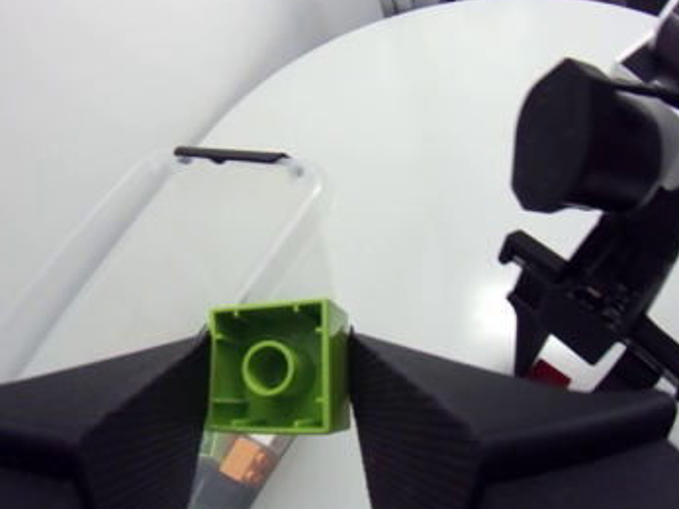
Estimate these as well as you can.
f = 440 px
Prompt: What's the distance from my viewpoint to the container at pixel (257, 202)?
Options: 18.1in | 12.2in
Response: 12.2in

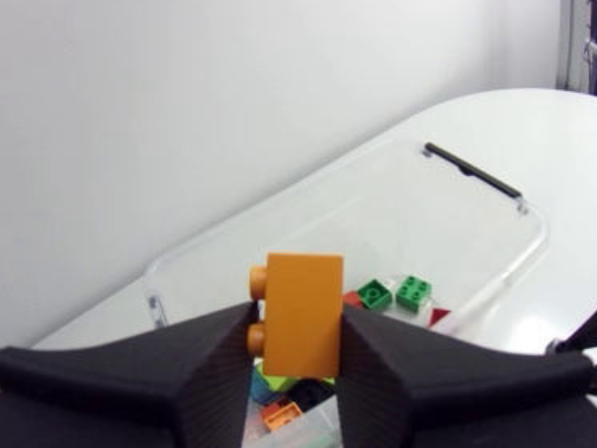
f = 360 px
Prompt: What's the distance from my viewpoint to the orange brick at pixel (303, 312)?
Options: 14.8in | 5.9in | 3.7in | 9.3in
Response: 3.7in

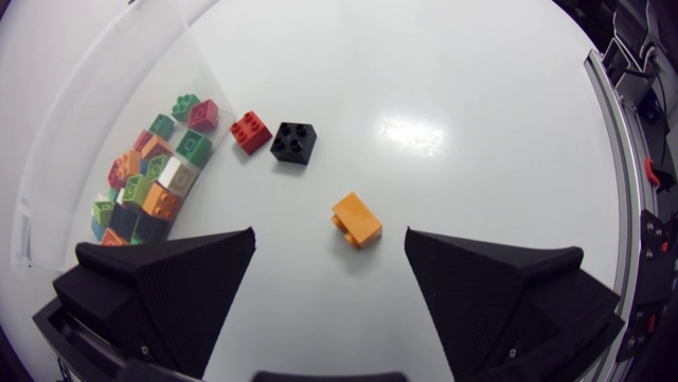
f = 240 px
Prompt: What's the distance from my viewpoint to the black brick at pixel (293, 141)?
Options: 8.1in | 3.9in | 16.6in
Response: 8.1in

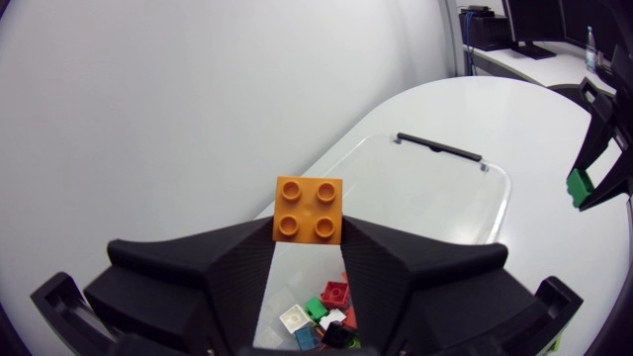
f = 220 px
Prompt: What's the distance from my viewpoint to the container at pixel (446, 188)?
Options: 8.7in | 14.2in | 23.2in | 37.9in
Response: 8.7in

